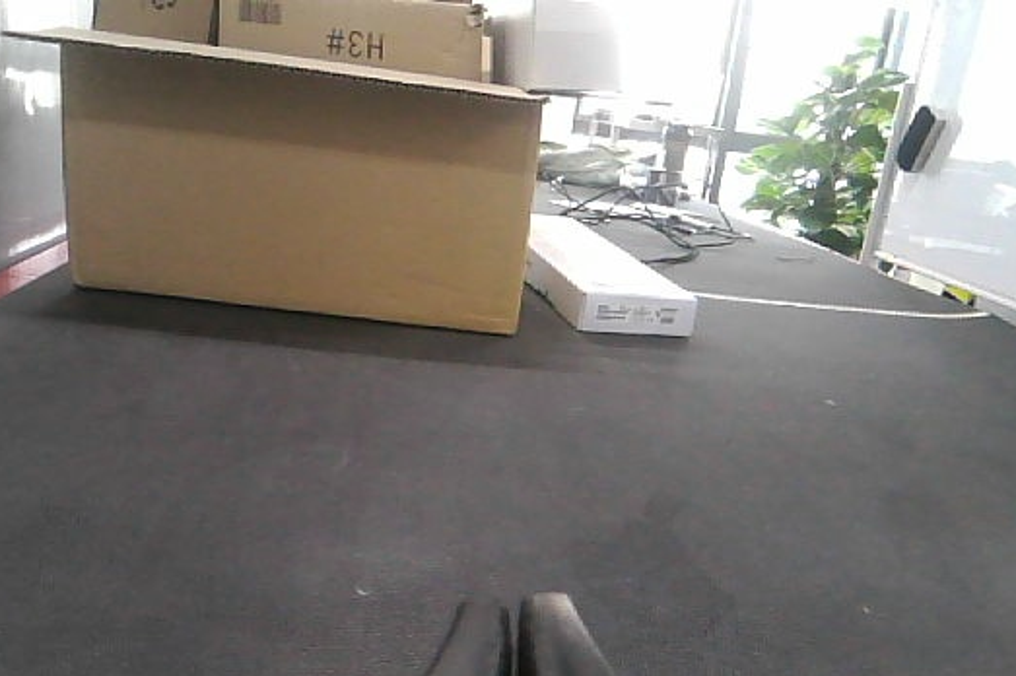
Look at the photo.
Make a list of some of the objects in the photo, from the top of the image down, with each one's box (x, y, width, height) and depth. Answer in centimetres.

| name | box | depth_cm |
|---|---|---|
| brown cardboard box | [16, 29, 526, 305] | 93.3 |
| black whiteboard eraser | [896, 105, 50, 66] | 170.4 |
| long white box | [525, 214, 172, 122] | 108.6 |

